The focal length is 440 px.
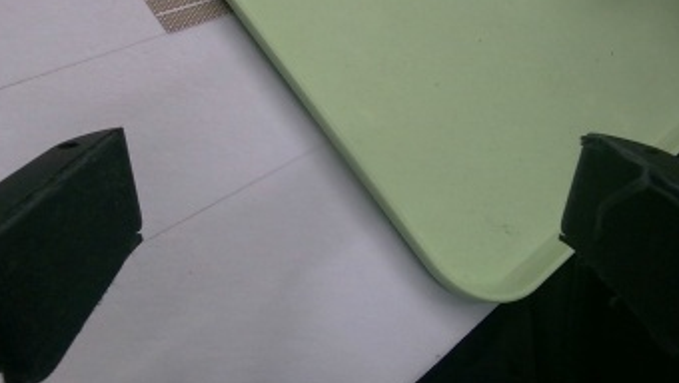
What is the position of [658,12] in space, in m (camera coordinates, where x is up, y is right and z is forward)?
(0.135, 0.240, 0.332)

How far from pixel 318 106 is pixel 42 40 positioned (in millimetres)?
132

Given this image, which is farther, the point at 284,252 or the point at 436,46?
the point at 436,46

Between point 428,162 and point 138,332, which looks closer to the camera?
point 138,332

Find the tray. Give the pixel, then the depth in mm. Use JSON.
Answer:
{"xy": [458, 94], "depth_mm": 244}

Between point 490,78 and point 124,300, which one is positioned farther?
point 490,78

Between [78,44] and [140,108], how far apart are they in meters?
0.05

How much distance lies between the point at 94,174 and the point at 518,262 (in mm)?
189

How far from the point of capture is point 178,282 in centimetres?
16.6

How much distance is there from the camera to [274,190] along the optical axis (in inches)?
7.64

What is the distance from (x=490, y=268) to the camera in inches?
7.99

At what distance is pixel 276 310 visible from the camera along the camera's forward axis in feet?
0.56

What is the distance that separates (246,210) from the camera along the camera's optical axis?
186 millimetres

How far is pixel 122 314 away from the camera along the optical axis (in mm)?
156

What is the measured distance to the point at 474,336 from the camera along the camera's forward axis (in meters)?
0.19

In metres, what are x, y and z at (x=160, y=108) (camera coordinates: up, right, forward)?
(0.038, -0.082, 0.196)

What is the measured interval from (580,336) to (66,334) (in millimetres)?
208

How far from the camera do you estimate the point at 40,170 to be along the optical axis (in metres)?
0.07
